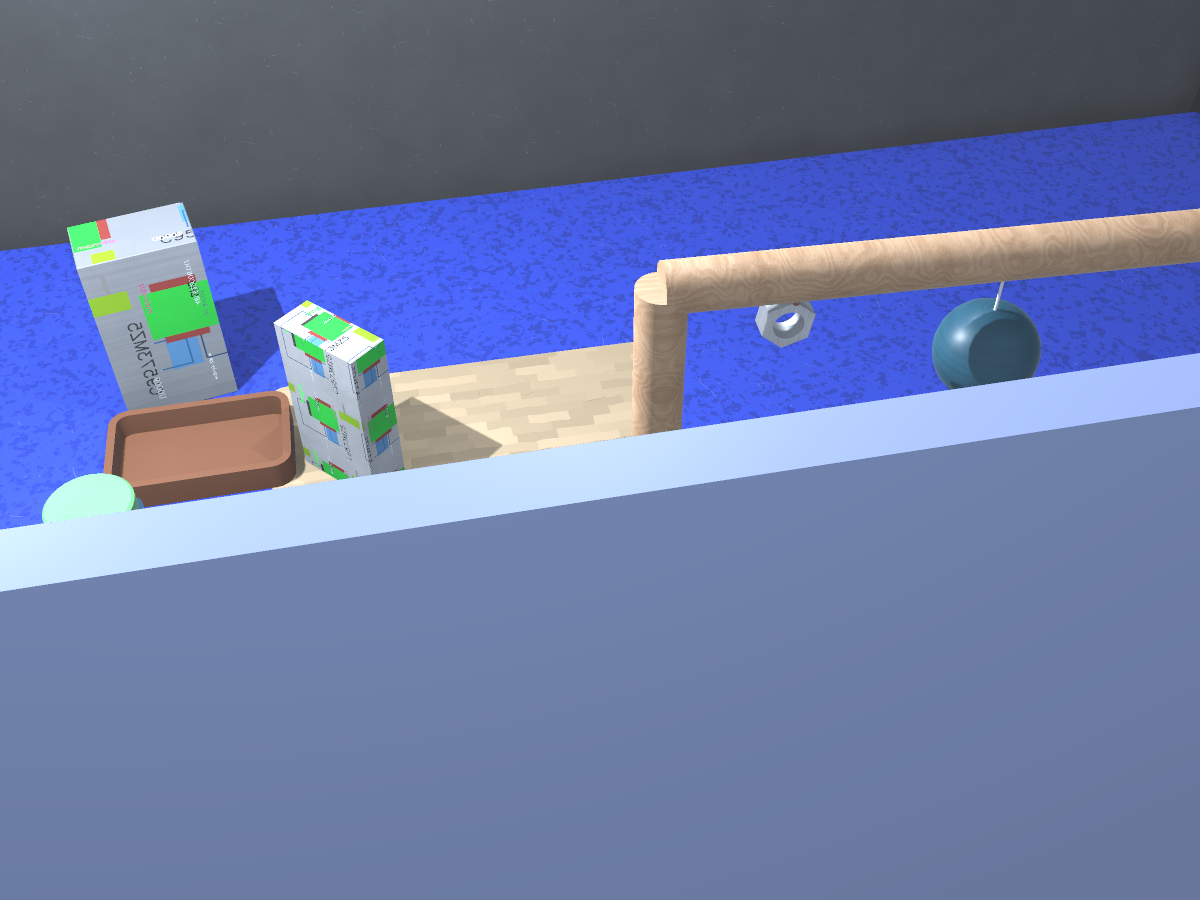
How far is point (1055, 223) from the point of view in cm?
63.0

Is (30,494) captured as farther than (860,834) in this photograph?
Yes

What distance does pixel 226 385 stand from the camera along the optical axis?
3.849 ft

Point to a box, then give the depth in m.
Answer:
(339, 393), 1.004 m

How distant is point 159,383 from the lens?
114.1 centimetres

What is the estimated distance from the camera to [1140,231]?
62.6cm

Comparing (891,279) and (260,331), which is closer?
(891,279)

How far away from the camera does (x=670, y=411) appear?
2.144 feet

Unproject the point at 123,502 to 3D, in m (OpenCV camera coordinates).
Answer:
(-0.356, 0.039, 0.929)

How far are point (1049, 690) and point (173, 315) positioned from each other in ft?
2.920

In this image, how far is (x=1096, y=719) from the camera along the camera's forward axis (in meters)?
0.432

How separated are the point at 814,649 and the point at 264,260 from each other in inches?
42.88

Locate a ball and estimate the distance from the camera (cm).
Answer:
[985,344], 65.0 cm

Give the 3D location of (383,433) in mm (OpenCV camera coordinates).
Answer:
(-181, -14, 1040)

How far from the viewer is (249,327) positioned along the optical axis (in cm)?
125.3

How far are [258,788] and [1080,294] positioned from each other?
113.3 cm

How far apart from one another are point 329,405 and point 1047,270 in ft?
1.977

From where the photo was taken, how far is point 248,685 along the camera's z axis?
0.324 m
